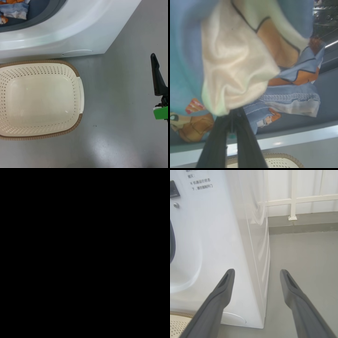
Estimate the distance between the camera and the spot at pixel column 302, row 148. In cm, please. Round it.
46 cm
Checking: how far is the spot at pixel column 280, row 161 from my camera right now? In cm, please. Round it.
30 cm
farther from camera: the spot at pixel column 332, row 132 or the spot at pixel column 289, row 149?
the spot at pixel column 289, row 149
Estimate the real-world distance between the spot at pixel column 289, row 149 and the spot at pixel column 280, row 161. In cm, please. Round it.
16 cm
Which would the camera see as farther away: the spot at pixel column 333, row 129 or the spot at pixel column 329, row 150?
the spot at pixel column 329, row 150
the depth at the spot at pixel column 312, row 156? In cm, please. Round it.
46 cm
